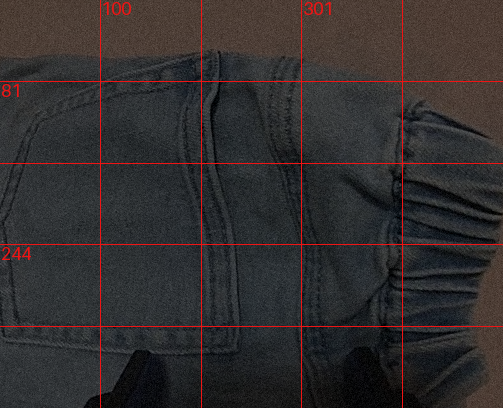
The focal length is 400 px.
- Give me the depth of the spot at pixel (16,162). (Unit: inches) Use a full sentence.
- The estimated depth of the spot at pixel (16,162) from the camera is 5.8 in.
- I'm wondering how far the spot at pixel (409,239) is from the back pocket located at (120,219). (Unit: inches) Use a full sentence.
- The distance separating the back pocket located at (120,219) and the spot at pixel (409,239) is roughly 3.5 in.
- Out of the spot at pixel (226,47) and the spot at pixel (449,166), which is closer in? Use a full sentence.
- Weighing the spot at pixel (226,47) against the spot at pixel (449,166) for camera distance, the nearer is the spot at pixel (449,166).
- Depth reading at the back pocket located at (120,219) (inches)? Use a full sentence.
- The camera sees the back pocket located at (120,219) at a depth of 4.9 in.
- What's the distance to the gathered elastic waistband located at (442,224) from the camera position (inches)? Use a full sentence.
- The camera is separated from the gathered elastic waistband located at (442,224) by 3.6 in.
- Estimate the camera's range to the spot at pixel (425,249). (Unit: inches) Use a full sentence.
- The distance between the lens and the spot at pixel (425,249) is 3.7 in.
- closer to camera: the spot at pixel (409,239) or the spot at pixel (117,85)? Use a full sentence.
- Weighing the spot at pixel (409,239) against the spot at pixel (117,85) for camera distance, the nearer is the spot at pixel (409,239).
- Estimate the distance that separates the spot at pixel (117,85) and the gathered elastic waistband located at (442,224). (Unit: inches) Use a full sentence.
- A straight line from the spot at pixel (117,85) to the gathered elastic waistband located at (442,224) would be 4.6 in long.
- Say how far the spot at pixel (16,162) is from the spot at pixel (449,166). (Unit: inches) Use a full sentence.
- Measured point to point, the spot at pixel (16,162) and the spot at pixel (449,166) are 6.2 in apart.
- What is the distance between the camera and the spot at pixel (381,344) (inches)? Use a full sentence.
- The distance from the camera to the spot at pixel (381,344) is 3.8 in.
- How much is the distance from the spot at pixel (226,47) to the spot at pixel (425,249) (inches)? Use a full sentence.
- The 3D distance between the spot at pixel (226,47) and the spot at pixel (425,249) comes to 7.4 in.
